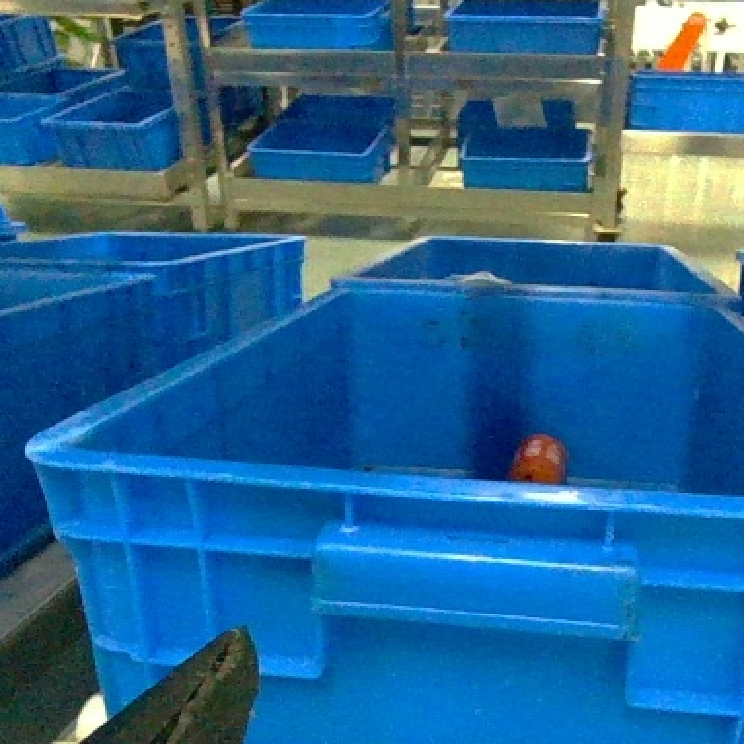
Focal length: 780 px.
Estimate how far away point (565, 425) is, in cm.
68.1
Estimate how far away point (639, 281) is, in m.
1.083
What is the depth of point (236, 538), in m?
0.271
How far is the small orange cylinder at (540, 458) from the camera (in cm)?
67.1
